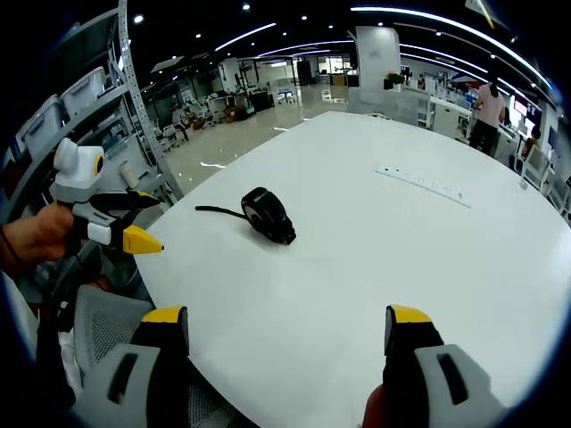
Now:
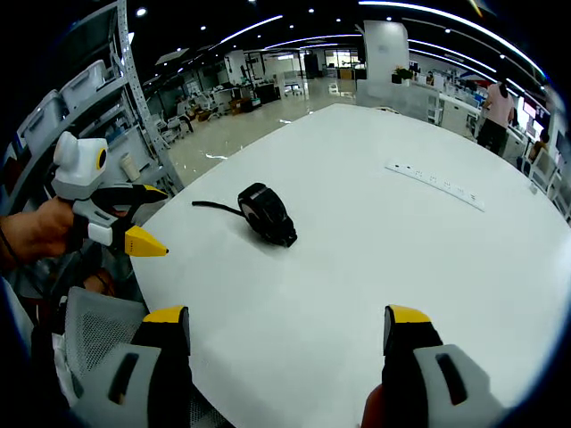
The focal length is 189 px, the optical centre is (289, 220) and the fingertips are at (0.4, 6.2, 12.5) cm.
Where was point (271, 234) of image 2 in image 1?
[272, 232]
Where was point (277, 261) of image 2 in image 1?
[277, 261]
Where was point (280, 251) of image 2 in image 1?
[281, 251]
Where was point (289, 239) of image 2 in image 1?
[288, 237]
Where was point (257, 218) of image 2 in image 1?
[259, 219]
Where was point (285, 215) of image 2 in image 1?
[284, 215]
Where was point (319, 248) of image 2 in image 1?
[318, 248]
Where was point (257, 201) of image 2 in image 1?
[260, 203]
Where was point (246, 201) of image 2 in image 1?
[250, 204]
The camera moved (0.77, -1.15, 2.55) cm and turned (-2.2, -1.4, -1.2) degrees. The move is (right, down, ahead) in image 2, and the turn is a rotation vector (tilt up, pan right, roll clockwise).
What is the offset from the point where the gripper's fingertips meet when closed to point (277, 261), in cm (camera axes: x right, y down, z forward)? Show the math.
Match in image 1: (277, 261)
Lens distortion: small
Without the rotation = (277, 261) rotated by (2.2, 1.4, 1.2) degrees = (281, 253)
Disparity in y = 253 - 261 = -8 px, too small to triangulate
Depth by eye ≈ 28.6 cm
Right of the camera = (x - centre x) · depth / focal length = (277 - 289) · 28.6 / 189 = -1.8 cm
Down from the camera = (y - centre y) · depth / focal length = (261 - 220) · 28.6 / 189 = 6.2 cm
Offset = (right, down, depth) - fingertips = (-1.8, 6.2, 28.6) - (0.4, 6.2, 12.5) = (-2.2, 0.0, 16.1) cm
Is that point where the fingertips would close? no
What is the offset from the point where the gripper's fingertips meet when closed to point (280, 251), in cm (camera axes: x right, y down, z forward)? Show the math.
Match in image 1: (281, 251)
Lens distortion: small
Without the rotation = (281, 251) rotated by (2.2, 1.4, 1.2) degrees = (285, 243)
Disparity in y = 243 - 251 = -8 px, too small to triangulate
Depth by eye ≈ 29.7 cm
Right of the camera = (x - centre x) · depth / focal length = (280 - 289) · 29.7 / 189 = -1.4 cm
Down from the camera = (y - centre y) · depth / focal length = (251 - 220) · 29.7 / 189 = 4.9 cm
Offset = (right, down, depth) - fingertips = (-1.4, 4.9, 29.7) - (0.4, 6.2, 12.5) = (-1.8, -1.3, 17.2) cm
Is that point where the fingertips would close? no
